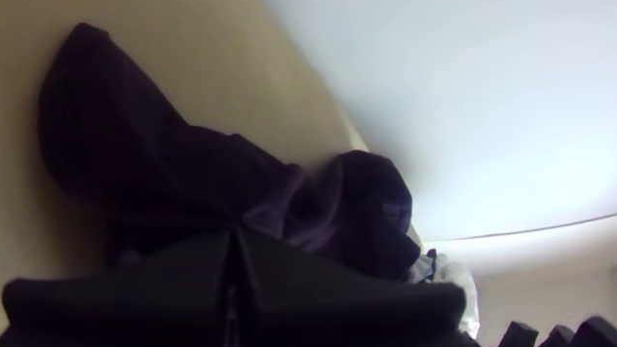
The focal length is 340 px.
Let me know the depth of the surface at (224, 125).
It's about 280 millimetres away.

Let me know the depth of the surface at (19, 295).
It's about 31 millimetres away.

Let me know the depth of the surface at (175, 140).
It's about 215 millimetres away.

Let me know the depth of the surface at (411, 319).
It's about 44 millimetres away.

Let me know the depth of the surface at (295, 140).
It's about 380 millimetres away.

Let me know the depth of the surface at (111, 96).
It's about 167 millimetres away.

